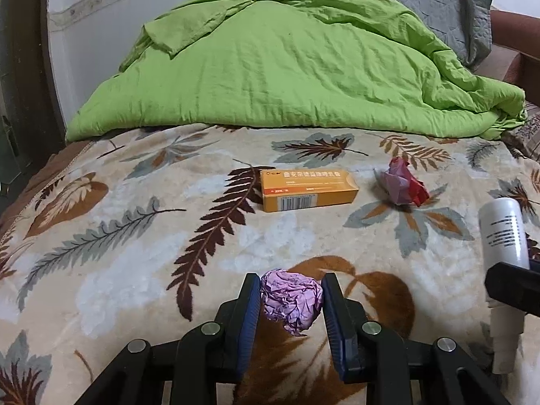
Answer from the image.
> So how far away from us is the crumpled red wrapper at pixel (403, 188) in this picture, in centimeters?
Its depth is about 25.3 cm.
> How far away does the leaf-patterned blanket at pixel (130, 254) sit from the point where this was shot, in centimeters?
20.3 cm from the camera.
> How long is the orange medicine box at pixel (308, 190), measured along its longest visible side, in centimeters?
10.6 cm.
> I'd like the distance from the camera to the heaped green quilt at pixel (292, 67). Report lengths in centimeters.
48.6 cm, roughly.
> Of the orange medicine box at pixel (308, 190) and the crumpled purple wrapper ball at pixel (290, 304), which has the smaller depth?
The crumpled purple wrapper ball is nearer the lens.
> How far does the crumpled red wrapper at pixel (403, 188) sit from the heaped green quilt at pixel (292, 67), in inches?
15.6 in
